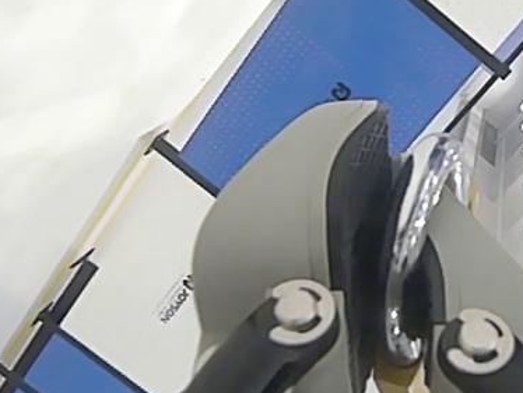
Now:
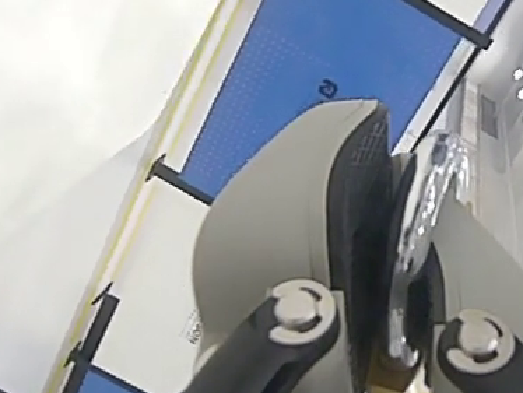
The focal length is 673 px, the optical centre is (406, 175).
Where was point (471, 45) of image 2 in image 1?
[489, 72]
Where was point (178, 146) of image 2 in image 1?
[182, 124]
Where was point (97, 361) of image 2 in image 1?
[65, 324]
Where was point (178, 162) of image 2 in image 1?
[180, 141]
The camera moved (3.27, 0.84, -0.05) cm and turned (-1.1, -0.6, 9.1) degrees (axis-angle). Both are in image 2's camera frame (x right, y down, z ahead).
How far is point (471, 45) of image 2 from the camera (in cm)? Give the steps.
Match in image 1: (489, 72)
Lens distortion: small
Without the rotation = (489, 72) rotated by (1.1, 0.6, -9.1) degrees = (478, 46)
Disparity in x = 478 - 471 = 7 px, too small to triangulate
Depth by eye ≈ 337.5 cm
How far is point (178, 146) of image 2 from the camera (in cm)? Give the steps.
Match in image 1: (182, 124)
Lens distortion: small
Without the rotation = (182, 124) rotated by (1.1, 0.6, -9.1) degrees = (183, 147)
Disparity in x = 183 - 178 = 5 px, too small to triangulate
Depth by eye ≈ 391.9 cm
